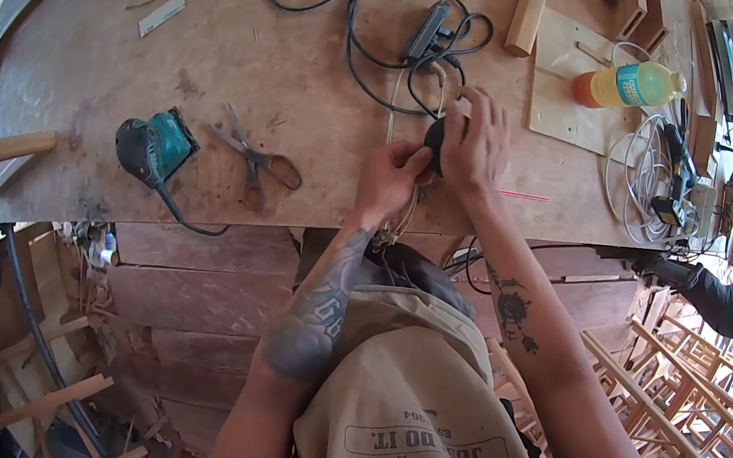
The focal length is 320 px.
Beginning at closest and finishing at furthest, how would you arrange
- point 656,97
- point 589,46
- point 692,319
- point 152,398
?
point 656,97 → point 589,46 → point 152,398 → point 692,319

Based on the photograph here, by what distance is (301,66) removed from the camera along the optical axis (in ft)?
1.551

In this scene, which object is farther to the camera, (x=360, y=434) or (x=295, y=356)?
(x=295, y=356)

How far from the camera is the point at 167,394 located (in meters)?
1.456

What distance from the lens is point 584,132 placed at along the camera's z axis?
1.715 ft

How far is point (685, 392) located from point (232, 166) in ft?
7.943

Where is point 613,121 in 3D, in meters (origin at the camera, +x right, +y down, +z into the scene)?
(0.531, -0.254, 0.520)

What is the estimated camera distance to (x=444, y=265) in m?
1.346

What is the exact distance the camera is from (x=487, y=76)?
1.624 feet

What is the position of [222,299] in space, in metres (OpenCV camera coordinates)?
(-0.666, 0.304, 1.331)

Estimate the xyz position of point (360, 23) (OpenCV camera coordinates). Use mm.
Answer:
(-23, -345, 459)

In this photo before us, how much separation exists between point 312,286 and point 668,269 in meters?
0.928

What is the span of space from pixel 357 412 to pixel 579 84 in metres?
0.671

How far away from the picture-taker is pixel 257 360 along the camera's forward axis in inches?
13.30

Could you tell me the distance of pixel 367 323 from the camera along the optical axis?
441 millimetres

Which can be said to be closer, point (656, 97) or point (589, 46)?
point (656, 97)

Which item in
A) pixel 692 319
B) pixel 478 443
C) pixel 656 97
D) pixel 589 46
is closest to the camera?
pixel 478 443

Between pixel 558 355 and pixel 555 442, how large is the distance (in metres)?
0.103

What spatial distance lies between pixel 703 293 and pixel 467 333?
4.707 ft

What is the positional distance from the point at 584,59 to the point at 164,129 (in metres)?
0.788

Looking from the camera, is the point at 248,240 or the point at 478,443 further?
the point at 248,240

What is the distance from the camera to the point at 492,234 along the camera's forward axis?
366 mm

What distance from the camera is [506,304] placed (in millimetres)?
352
